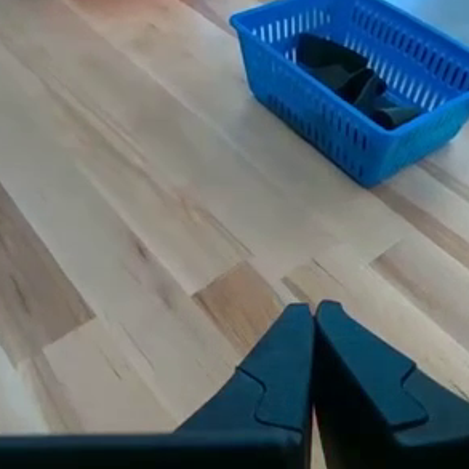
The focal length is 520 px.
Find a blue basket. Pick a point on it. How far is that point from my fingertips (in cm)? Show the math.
Where the fingertips would meet: at (318, 324), depth ≈ 10.9 cm
Blue basket: at (440, 77), depth ≈ 35.7 cm
Forward = object depth − fingertip depth = 35.7 − 10.9 = 24.8 cm
Right of the fingertips ≈ 10.9 cm
Down from the fingertips ≈ -12.7 cm
Distance = √(forward² + right² + down²) = √(24.8² + 10.9² + (-12.7)²) = 29.9 cm
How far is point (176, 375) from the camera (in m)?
0.244
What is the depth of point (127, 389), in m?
0.238
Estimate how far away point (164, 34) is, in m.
0.439
